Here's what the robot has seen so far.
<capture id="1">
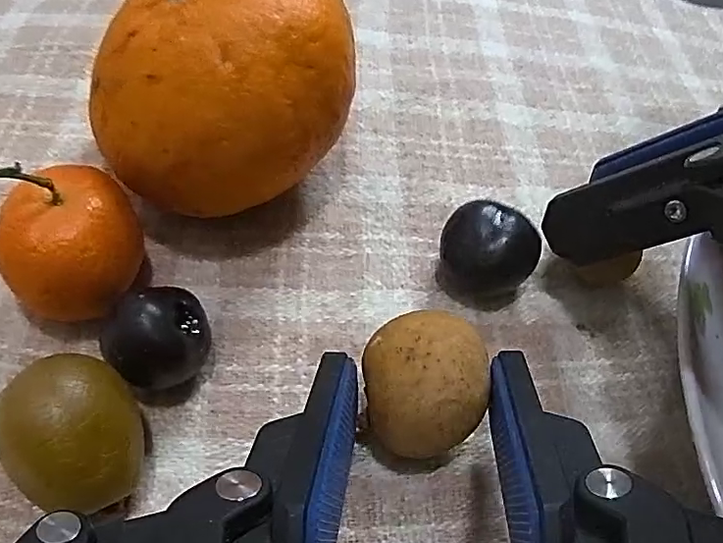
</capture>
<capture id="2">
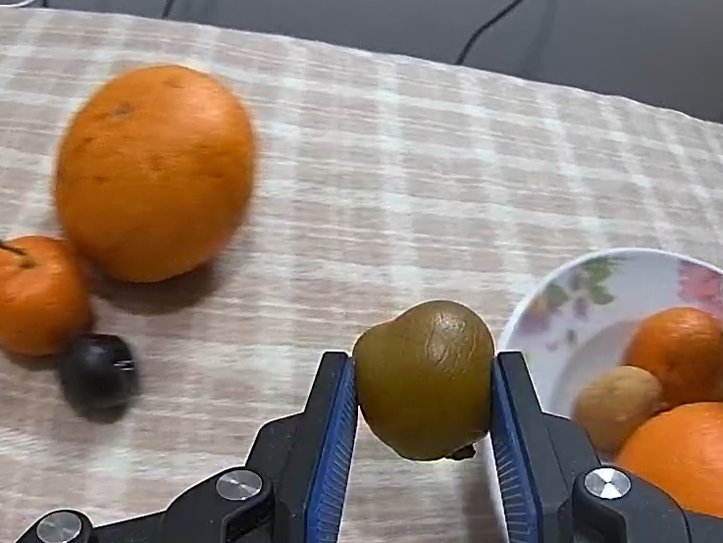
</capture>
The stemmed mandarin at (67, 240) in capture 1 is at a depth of 11.3 cm.
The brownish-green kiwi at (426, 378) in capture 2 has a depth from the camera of 11.0 cm.
